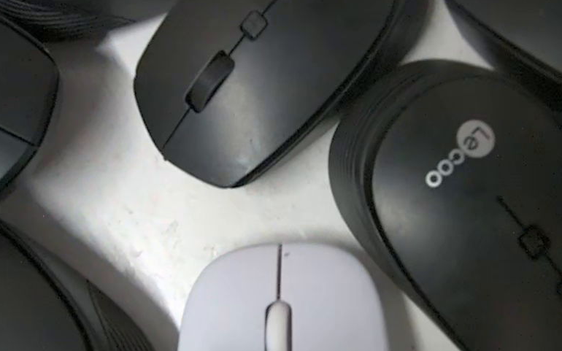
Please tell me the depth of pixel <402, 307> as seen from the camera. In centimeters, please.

14.3 cm

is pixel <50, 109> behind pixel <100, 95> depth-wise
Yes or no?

no

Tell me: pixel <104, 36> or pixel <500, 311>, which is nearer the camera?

pixel <500, 311>

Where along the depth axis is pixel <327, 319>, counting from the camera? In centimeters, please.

12.7 cm

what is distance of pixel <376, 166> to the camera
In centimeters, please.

12.5 cm

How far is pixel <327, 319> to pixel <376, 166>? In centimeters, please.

3.9 cm

